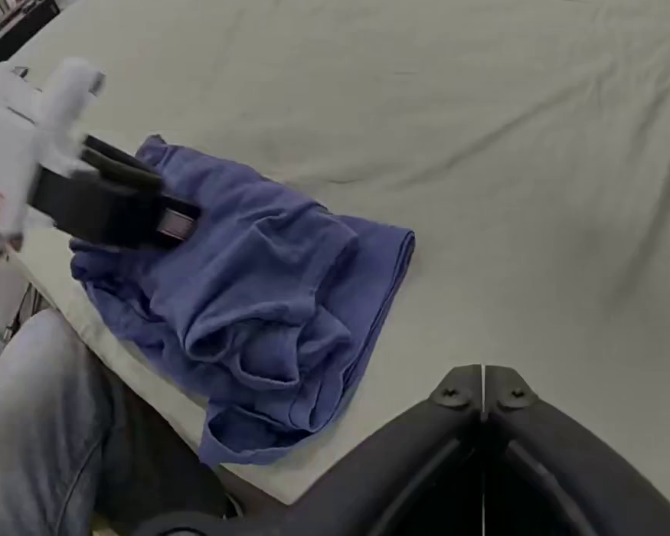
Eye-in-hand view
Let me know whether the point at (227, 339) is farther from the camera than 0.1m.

Yes

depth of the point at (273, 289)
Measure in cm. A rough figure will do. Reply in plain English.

The range from the camera to the point at (273, 289) is 29cm.

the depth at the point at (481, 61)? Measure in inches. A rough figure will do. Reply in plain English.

From where the picture was taken, the point at (481, 61) is about 15in away.

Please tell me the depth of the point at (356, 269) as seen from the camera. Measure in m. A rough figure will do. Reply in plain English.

Measured from the camera, the point at (356, 269) is 0.31m away.

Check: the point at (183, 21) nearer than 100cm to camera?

Yes

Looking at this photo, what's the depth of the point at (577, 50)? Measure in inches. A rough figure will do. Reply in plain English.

Measured from the camera, the point at (577, 50) is 14in away.

